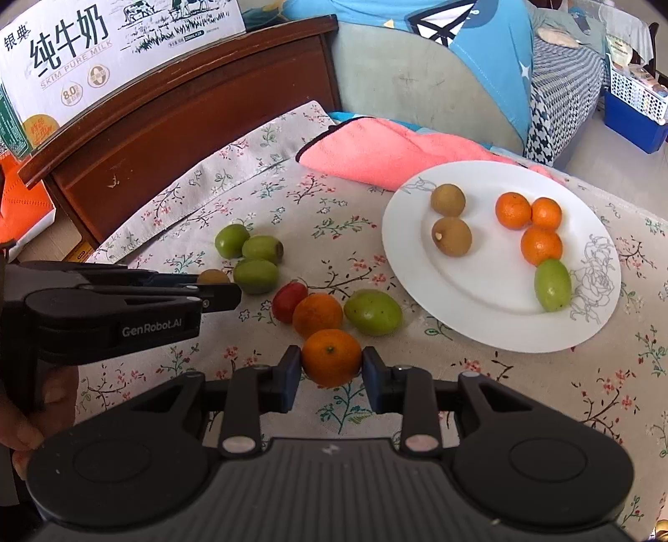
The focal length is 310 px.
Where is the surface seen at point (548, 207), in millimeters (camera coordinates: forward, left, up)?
(201, -177, 59)

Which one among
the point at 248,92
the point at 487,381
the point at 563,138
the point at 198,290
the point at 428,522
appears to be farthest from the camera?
the point at 563,138

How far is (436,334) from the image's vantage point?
0.185 m

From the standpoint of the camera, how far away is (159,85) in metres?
0.270

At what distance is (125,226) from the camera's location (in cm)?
31.5

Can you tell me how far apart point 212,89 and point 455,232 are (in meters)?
0.347

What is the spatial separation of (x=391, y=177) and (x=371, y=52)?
260 mm

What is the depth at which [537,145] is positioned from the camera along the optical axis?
0.378 metres

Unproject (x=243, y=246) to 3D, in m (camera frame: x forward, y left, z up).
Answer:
(0.253, 0.072, 0.029)

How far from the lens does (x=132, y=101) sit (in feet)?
0.846

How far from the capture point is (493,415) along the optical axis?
0.202ft

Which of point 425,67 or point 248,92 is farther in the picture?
point 248,92

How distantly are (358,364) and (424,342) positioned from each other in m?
0.066

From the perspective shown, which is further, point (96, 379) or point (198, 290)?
point (96, 379)

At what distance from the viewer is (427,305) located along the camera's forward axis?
7.37 inches

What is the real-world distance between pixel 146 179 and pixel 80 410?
28.3 cm

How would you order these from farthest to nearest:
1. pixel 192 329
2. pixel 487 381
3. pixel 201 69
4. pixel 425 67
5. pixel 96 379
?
1. pixel 425 67
2. pixel 201 69
3. pixel 96 379
4. pixel 192 329
5. pixel 487 381

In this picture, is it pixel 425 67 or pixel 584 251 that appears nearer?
pixel 584 251

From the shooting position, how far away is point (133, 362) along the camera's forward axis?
22.1cm

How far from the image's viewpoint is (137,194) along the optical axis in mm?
335

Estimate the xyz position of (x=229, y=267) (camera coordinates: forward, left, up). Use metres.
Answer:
(0.268, 0.089, 0.012)

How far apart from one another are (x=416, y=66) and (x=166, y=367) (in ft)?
1.509

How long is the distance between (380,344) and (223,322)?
120 mm
